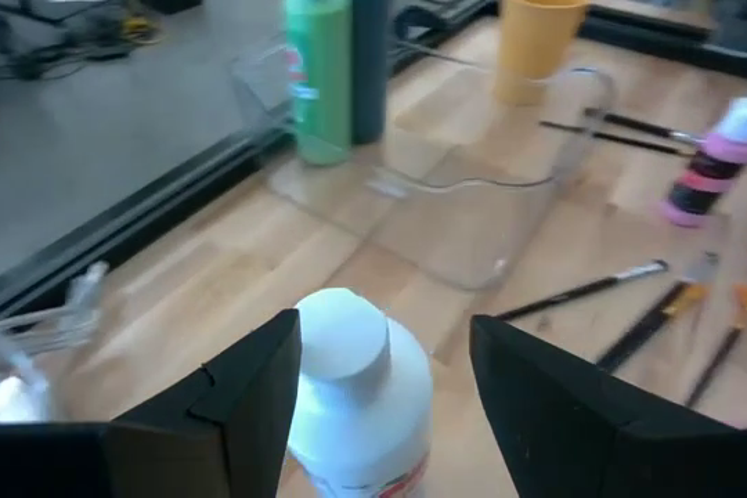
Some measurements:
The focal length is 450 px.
Would you say the tall pink bottle at pixel x=726, y=152 is left or right of the gripper? Answer: Right.
how far ahead of the gripper tips is the tall pink bottle at pixel x=726, y=152 along its axis
(in inches) Answer: Close to 9 inches.
